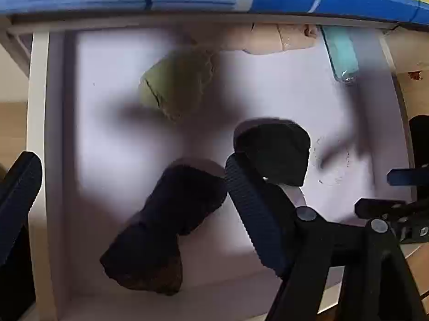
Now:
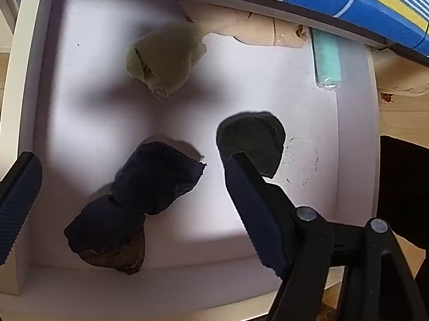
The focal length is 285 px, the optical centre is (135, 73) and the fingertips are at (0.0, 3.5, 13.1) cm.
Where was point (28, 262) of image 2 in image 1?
[67, 291]
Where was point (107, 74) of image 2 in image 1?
[123, 107]
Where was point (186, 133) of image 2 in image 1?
[208, 152]
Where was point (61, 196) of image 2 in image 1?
[95, 227]
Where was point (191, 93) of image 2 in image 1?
[207, 111]
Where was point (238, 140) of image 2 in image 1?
[256, 149]
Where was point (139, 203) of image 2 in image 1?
[167, 225]
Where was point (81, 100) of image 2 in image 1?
[104, 134]
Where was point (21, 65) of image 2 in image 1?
[39, 108]
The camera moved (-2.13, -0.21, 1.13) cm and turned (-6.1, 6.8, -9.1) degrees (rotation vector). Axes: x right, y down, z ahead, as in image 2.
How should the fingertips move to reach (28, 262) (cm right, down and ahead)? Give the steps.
Match in image 1: (67, 291)
Lens distortion: too large to triangulate
Estimated depth ~ 22.1 cm
Right of the camera ~ -10.5 cm
Down from the camera ~ 18.6 cm
From the fingertips = (right, down, depth) - fingertips = (-10.5, 18.6, 22.1) - (0.0, 3.5, 13.1) = (-10.5, 15.1, 9.0) cm
If I closed now, would that point be between the fingertips? no
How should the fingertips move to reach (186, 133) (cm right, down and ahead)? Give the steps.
Match in image 1: (208, 152)
Lens distortion: too large to triangulate
Estimated depth ~ 29.0 cm
Right of the camera ~ 5.3 cm
Down from the camera ~ 6.3 cm
From the fingertips = (right, down, depth) - fingertips = (5.3, 6.3, 29.0) - (0.0, 3.5, 13.1) = (5.3, 2.8, 15.9) cm
If I closed now, would that point be between the fingertips? no
